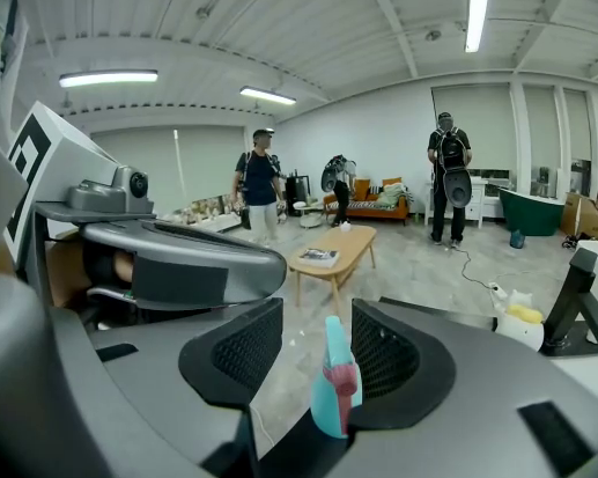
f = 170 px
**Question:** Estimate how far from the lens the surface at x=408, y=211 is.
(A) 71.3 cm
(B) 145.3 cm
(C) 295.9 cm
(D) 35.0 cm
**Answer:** (C)

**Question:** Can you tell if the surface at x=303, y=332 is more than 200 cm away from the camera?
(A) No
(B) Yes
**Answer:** (A)

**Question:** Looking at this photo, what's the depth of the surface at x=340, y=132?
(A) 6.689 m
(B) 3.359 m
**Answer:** (B)

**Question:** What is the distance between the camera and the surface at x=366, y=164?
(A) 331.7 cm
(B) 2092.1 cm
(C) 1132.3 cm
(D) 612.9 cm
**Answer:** (A)

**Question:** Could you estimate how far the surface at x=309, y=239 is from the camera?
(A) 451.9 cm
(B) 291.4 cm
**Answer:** (B)

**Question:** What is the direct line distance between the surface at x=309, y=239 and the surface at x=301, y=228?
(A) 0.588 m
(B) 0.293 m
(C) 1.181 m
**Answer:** (A)

